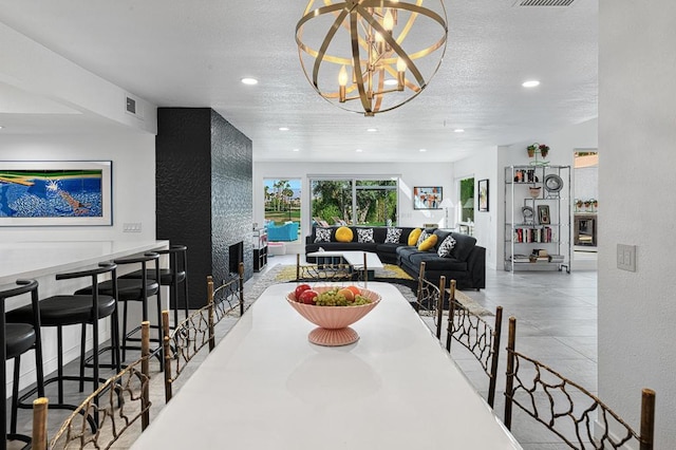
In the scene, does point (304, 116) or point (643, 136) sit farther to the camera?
point (304, 116)

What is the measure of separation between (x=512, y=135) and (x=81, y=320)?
274 inches

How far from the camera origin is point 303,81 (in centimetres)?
431

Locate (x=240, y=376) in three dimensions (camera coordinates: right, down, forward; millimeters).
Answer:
(-297, 461, 1381)

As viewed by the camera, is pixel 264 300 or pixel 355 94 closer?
pixel 264 300

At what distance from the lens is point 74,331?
369 cm

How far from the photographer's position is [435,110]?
5586 millimetres

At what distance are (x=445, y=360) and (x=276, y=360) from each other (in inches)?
22.3

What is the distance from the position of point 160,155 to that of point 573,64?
173 inches

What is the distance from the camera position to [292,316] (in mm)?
2117

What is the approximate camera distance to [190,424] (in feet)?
3.56

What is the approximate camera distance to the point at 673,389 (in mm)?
1817

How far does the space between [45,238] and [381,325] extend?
5.23 m

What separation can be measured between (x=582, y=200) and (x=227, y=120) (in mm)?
6901

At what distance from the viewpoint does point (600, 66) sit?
2.29 m

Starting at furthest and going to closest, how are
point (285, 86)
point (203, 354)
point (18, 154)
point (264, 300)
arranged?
point (18, 154), point (285, 86), point (203, 354), point (264, 300)

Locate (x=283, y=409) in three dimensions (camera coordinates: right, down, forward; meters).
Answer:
(-0.14, 0.47, 1.15)

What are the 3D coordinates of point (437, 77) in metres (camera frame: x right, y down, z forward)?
(0.93, -1.37, 4.23)

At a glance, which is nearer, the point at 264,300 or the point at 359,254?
the point at 264,300

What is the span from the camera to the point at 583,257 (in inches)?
348

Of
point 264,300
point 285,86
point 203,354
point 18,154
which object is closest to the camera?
point 264,300

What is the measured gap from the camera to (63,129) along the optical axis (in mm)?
5383

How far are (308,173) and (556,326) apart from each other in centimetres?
788
